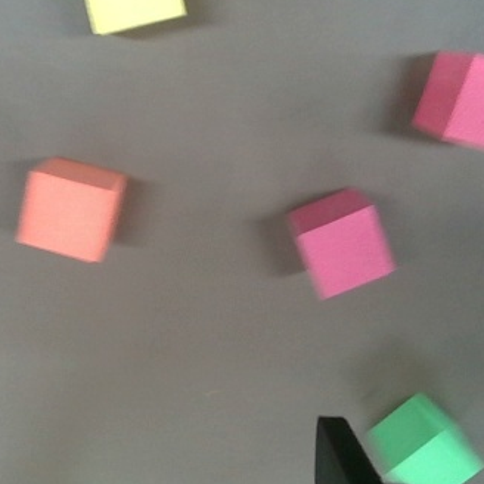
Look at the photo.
Were the photo printed and hung upside down on a wall, which of the orange block seen at (71,196) or the green block seen at (419,443) would be seen nearer the floor?
The orange block
To lose sight of the red-pink block seen at (337,229) as quickly as possible by panning, which way should the camera go, right or left?
Left
Would moving the gripper rightward in the image take it from the green block seen at (419,443) toward the orange block seen at (71,196)?
No
A vertical line starts at the photo's centre and slides sideways. To reach a side edge without ever crossing the green block seen at (419,443), which way should it slide, left or right?
Left
